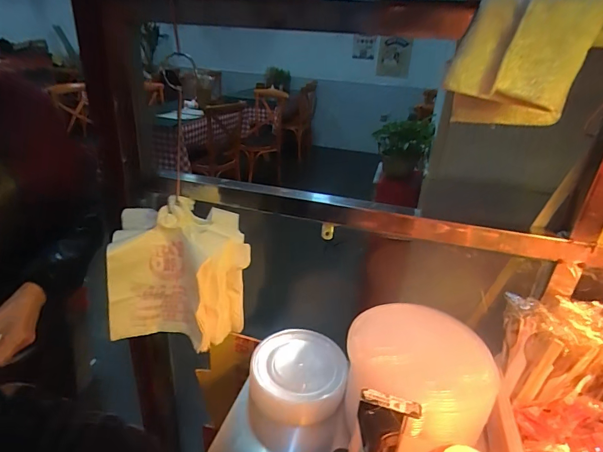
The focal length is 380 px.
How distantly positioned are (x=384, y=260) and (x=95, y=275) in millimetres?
827

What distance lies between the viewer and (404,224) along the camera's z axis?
2.032ft

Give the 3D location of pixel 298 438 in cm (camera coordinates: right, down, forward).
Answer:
(-0.5, 34.6, 62.7)

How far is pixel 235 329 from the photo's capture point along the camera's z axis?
0.795 metres

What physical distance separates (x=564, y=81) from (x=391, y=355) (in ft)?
1.400

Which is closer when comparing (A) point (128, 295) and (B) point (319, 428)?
(B) point (319, 428)

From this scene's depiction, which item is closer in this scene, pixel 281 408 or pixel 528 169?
pixel 281 408

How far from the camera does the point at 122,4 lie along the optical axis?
59.8 centimetres

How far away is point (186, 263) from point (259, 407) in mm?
286

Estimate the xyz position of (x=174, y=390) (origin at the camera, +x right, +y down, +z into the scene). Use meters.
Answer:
(-0.330, 0.430, 1.003)

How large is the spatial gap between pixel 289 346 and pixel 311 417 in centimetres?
13.0

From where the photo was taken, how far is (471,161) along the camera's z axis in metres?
1.475

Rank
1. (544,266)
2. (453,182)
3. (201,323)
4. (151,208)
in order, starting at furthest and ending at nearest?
1. (453,182)
2. (151,208)
3. (201,323)
4. (544,266)

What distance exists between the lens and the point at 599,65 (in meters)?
1.026

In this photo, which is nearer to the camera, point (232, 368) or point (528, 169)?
point (232, 368)

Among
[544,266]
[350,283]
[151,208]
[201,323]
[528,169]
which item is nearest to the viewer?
[544,266]

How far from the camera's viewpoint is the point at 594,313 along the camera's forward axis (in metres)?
0.571

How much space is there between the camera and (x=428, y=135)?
5.402 ft

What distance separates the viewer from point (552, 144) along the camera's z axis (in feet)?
4.179

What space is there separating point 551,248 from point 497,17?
342mm

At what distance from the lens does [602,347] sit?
530 mm

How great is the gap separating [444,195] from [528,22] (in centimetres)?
117.9

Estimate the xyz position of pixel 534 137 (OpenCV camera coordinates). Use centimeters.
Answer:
(78.8, -30.0, 130.2)
